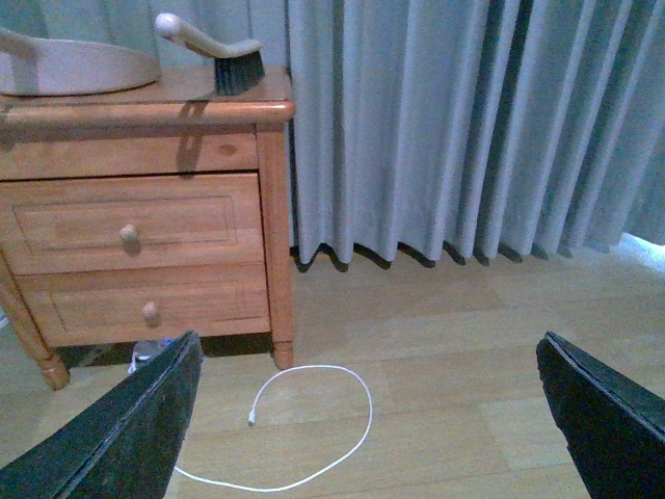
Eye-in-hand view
> depth of the surface at (462, 132)
I need it in cm.
90.9cm
> Is the surface at (342, 287) less than 210cm out from the lens? Return a boolean.
true
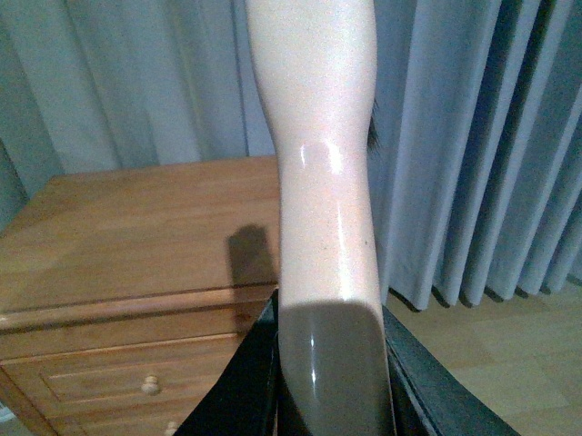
> depth of the wooden floor at pixel (509, 355)
I need it in cm.
96.4cm
> Is the brush at pixel (318, 181) less than 20cm out from the lens? Return a boolean.
true
